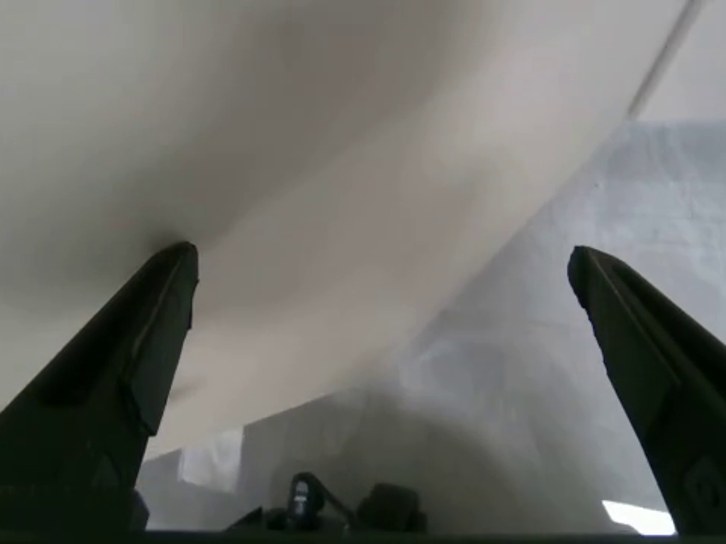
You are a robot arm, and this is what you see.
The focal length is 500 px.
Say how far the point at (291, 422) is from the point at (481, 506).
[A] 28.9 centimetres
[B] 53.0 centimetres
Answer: [A] 28.9 centimetres
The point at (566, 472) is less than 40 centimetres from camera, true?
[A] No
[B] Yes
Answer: [A] No
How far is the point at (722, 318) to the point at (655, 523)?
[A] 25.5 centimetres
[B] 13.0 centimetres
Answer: [A] 25.5 centimetres
